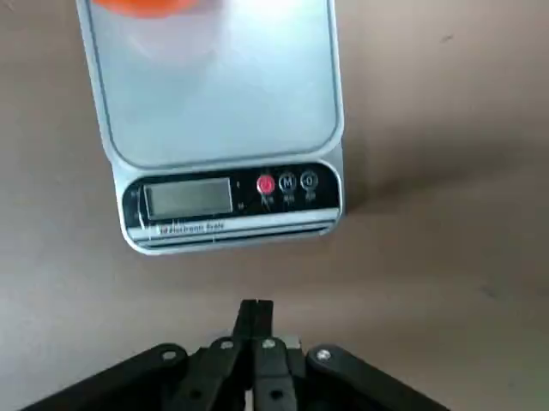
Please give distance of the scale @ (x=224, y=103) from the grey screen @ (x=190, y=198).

Just about 2.5 in.

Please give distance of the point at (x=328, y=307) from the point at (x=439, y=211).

Just about 4.5 in.

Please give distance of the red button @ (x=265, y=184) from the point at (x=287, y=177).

Just about 0.6 in.

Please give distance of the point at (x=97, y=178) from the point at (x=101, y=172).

Just about 0.2 in.

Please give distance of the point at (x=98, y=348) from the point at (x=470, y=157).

Just about 12.4 in.

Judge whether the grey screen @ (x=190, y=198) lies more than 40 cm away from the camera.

no

